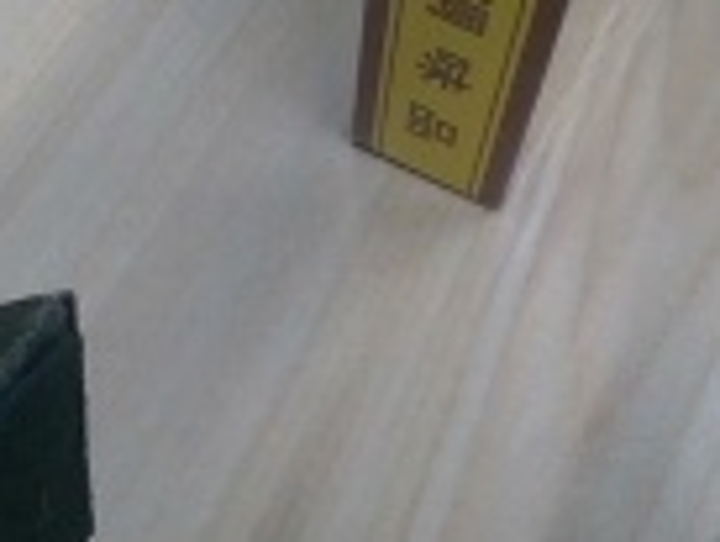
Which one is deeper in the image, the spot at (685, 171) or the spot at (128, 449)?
spot at (685, 171)
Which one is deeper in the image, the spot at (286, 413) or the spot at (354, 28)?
spot at (354, 28)
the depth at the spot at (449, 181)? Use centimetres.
15.9
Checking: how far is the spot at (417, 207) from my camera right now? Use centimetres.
15.8
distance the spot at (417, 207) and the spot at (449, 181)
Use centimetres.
0.6
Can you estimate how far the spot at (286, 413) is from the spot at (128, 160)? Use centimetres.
4.3
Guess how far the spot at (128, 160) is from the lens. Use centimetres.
16.0
